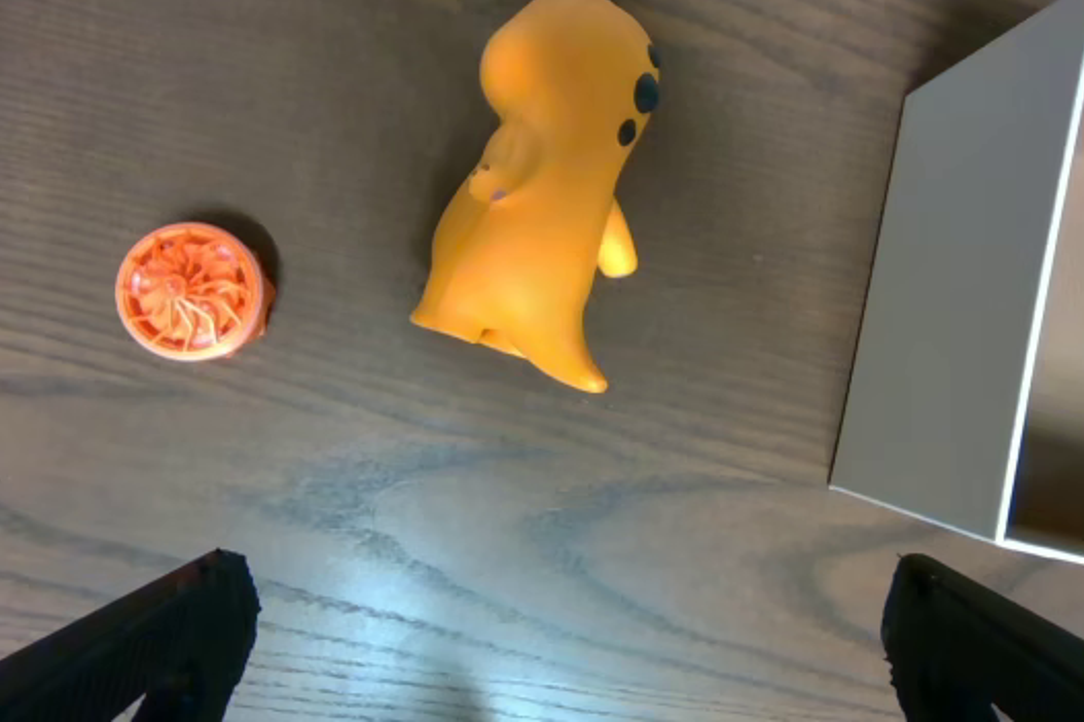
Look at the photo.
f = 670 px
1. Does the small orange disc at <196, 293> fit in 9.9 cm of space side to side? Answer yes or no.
yes
